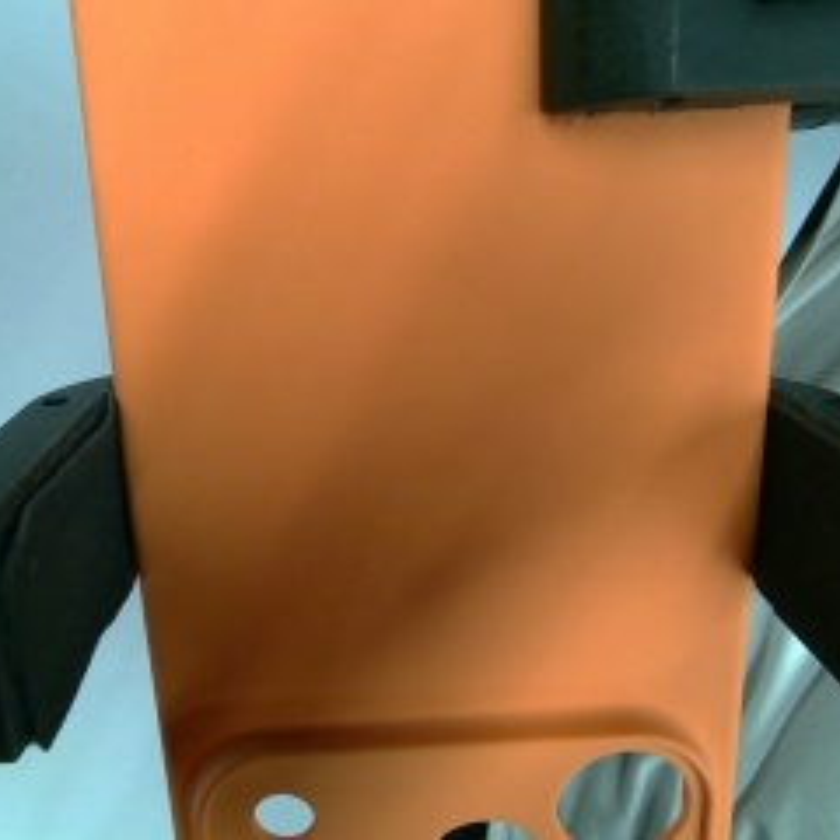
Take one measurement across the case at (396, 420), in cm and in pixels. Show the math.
Actual size ≈ 6.9 cm
Edges: (124, 420), (764, 420)
Size in pixels = 764 - 124 = 640 px
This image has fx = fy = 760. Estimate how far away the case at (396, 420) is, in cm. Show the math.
Depth = focal length · actual size / size in pixels = 760 · 6.9 / 640 = 8.2 cm
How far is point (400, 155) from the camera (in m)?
0.07
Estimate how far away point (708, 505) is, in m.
0.08
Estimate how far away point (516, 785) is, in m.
0.09
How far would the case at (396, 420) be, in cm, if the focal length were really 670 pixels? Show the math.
Depth = focal length · actual size / size in pixels = 670 · 6.9 / 640 = 7.2 cm
